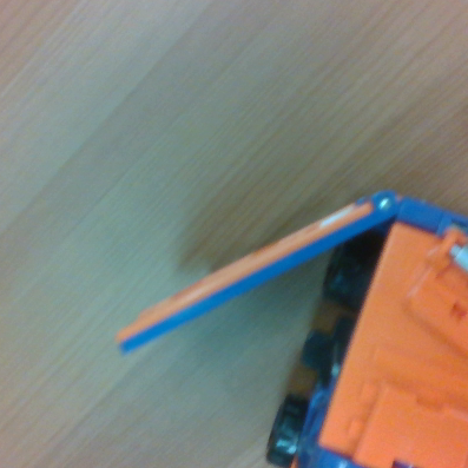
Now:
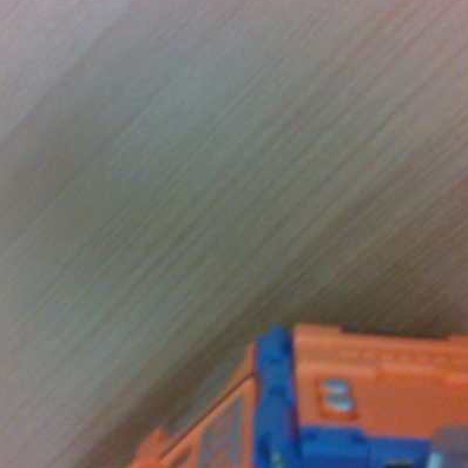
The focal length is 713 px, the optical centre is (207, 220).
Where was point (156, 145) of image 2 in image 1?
[239, 87]
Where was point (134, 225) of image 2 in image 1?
[223, 145]
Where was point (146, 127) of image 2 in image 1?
[232, 74]
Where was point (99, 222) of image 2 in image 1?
[198, 143]
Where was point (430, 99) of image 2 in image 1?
[440, 48]
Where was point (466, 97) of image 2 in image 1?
[467, 46]
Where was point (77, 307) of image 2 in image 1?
[182, 205]
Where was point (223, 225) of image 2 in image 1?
[287, 145]
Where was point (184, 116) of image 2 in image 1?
[259, 65]
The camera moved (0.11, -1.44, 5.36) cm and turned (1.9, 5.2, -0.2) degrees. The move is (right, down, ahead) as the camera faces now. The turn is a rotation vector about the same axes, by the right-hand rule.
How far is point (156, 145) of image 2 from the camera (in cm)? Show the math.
Match in image 1: (239, 87)
Lens distortion: small
Corrected for the turn = (239, 87) rotated by (-1.9, -5.2, 0.2) degrees = (175, 111)
Shift in y = 111 − 145 = -34 px
Pixels from centre = 111 − 220 = -109 px
Depth = (focal length × move down − pixels from centre × move ahead) / shift = (713 × (-1.44) − (-109) × 5.36) / (-34) = (-1026.72 − (-584.24)) / (-34) = -442.48 / (-34) = 13.0 cm
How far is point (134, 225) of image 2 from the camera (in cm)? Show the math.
Match in image 1: (223, 145)
Lens distortion: small
Corrected for the turn = (223, 145) rotated by (-1.9, -5.2, 0.2) degrees = (158, 169)
Shift in y = 169 − 225 = -56 px
Pixels from centre = 169 − 220 = -51 px
Depth = (focal length × move down − pixels from centre × move ahead) / shift = (713 × (-1.44) − (-51) × 5.36) / (-56) = (-1026.72 − (-273.36)) / (-56) = -753.36 / (-56) = 13.5 cm
